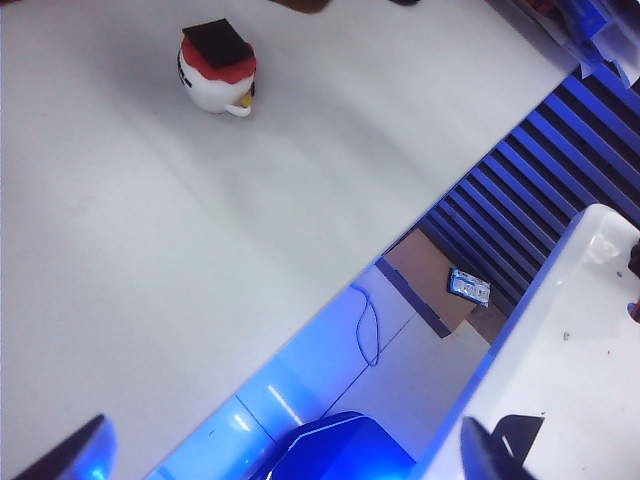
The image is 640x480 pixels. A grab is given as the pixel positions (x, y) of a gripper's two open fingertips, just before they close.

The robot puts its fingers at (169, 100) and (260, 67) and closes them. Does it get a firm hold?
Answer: Yes

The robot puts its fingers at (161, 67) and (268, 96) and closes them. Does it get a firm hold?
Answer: Yes

